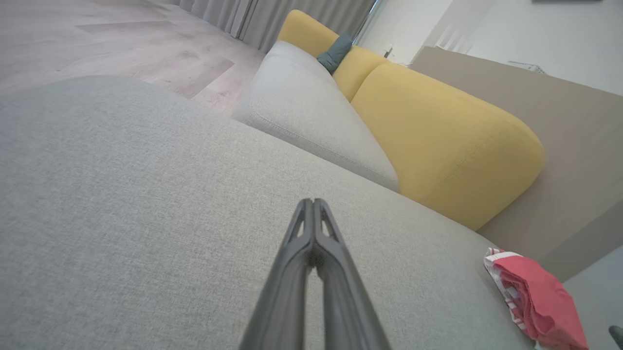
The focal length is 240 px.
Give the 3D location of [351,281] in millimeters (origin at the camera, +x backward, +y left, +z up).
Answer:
(-65, -11, -27)

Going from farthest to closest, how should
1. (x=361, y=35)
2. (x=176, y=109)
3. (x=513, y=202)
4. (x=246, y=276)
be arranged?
(x=361, y=35), (x=513, y=202), (x=176, y=109), (x=246, y=276)

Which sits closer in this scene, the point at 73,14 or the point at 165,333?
the point at 165,333

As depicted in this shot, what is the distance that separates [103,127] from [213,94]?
1.310m

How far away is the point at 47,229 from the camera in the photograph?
15.8cm

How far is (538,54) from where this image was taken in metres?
1.175

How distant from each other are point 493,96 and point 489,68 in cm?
18.5

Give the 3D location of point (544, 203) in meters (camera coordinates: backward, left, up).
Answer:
(-0.709, -0.723, -0.058)

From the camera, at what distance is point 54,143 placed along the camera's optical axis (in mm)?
213

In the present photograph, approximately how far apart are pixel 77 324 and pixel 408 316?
287 millimetres

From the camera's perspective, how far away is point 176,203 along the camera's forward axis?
22.5 cm

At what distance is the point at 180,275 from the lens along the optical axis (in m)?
0.181

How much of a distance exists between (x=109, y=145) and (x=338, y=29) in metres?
3.778

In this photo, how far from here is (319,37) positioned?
2503 millimetres

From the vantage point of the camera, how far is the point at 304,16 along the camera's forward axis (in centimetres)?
249.7

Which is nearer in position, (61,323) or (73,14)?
(61,323)

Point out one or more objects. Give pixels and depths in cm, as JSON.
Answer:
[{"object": "garment", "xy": [535, 296], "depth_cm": 34.0}]

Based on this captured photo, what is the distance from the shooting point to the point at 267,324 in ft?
0.176
